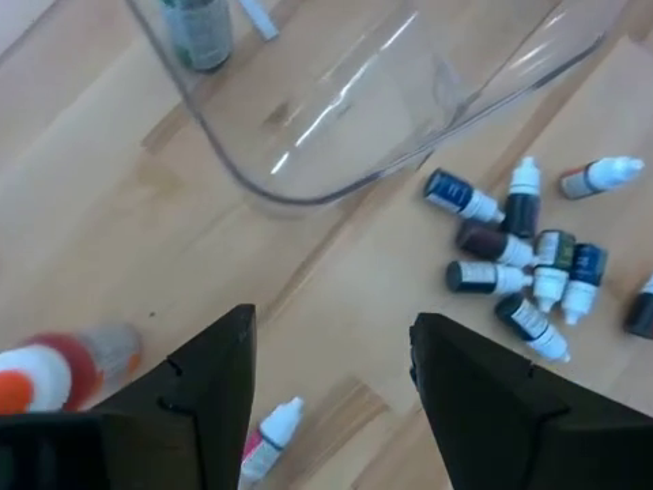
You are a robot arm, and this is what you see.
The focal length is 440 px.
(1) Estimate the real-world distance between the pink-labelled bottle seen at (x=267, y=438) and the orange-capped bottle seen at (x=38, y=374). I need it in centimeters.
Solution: 12.7 centimetres
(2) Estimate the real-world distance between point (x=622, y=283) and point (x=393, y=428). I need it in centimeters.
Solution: 16.9 centimetres
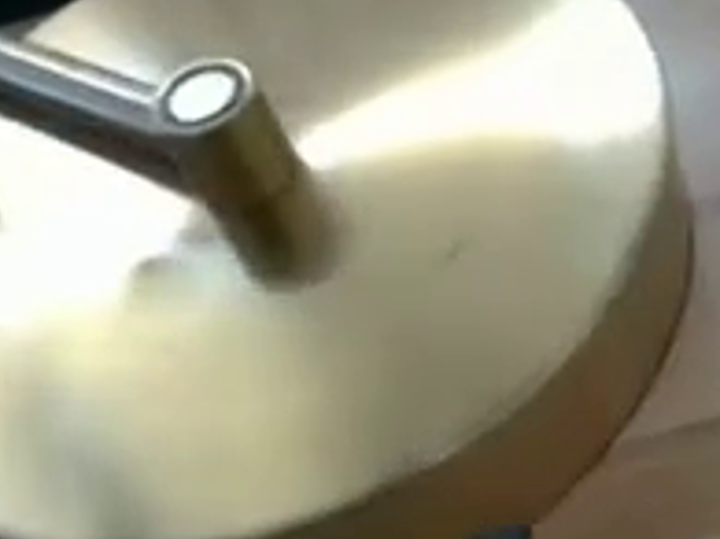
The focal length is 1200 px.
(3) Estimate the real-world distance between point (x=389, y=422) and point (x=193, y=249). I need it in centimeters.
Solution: 5.9 centimetres
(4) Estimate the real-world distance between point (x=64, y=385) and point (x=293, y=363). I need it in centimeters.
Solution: 4.1 centimetres
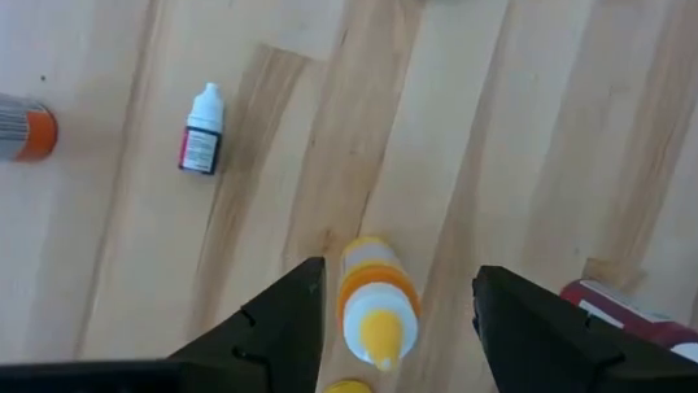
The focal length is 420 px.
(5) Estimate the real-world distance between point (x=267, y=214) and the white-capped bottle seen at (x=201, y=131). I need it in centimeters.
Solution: 5.7 centimetres
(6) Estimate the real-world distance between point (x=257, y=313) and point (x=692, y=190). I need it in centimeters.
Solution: 27.8 centimetres
